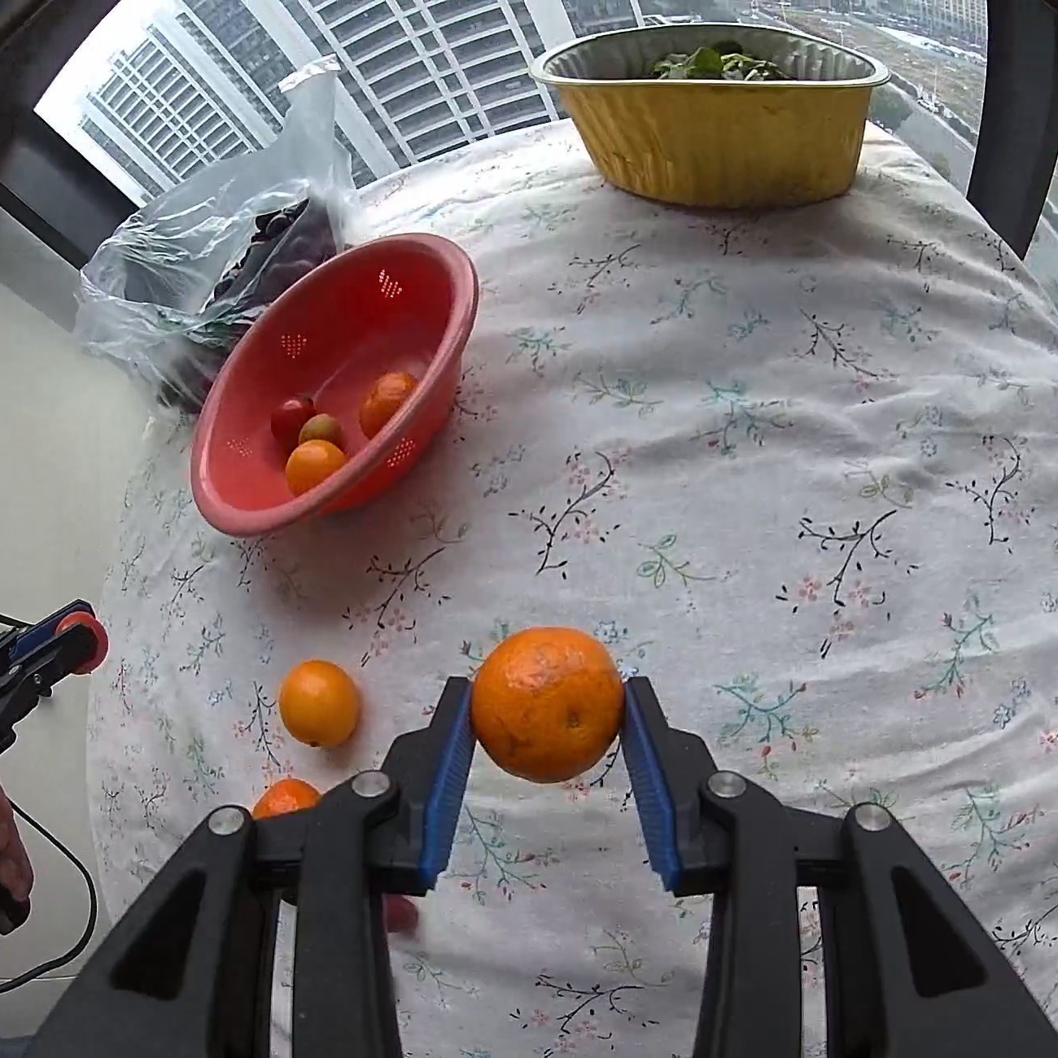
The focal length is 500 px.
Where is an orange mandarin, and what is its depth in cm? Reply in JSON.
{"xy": [547, 717], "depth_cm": 10.5}
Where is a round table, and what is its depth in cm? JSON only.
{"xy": [871, 489], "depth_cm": 17.2}
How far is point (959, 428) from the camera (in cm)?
16.2
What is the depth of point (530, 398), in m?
0.237
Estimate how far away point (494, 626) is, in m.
0.207
